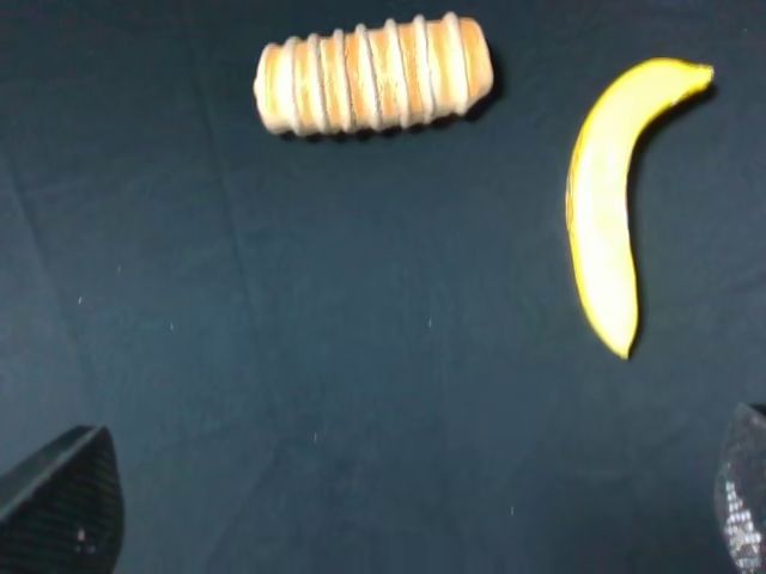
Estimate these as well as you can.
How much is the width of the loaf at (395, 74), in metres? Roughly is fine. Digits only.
0.06
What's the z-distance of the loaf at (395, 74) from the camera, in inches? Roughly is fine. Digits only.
17
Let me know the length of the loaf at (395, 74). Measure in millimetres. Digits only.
143
